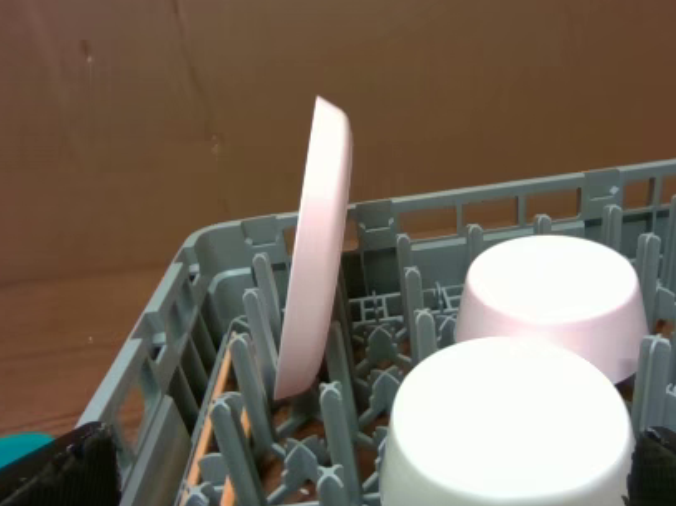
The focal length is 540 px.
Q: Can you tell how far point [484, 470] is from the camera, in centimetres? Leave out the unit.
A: 20
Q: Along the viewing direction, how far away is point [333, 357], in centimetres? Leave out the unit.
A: 30
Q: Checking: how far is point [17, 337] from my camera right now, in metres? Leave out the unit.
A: 0.55
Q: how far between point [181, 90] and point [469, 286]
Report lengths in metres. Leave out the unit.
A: 0.39
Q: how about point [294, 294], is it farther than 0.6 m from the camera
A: no
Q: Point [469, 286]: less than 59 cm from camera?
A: yes
